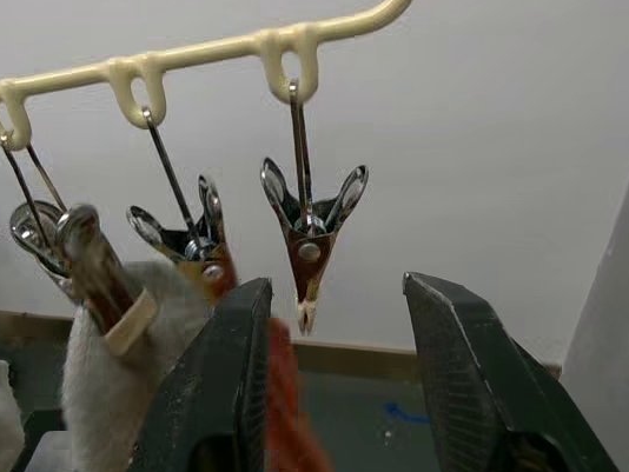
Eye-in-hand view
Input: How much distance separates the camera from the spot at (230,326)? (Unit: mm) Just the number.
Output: 78
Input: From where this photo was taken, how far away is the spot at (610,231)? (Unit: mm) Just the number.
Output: 861
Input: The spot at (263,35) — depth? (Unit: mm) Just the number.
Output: 169
